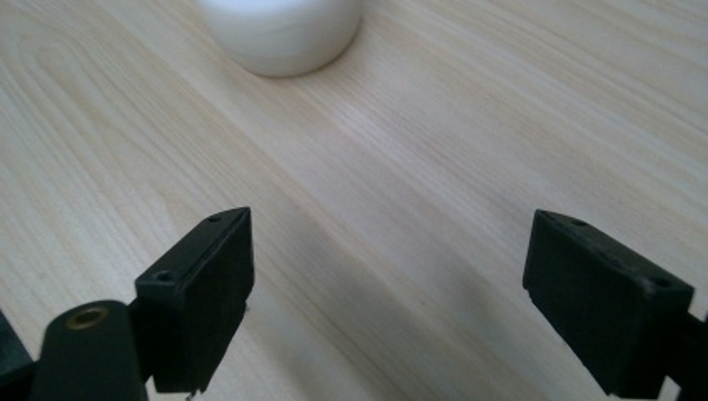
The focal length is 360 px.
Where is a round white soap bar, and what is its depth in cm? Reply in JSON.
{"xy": [284, 37], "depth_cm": 13.3}
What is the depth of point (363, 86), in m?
0.153
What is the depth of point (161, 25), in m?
0.171
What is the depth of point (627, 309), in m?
0.064
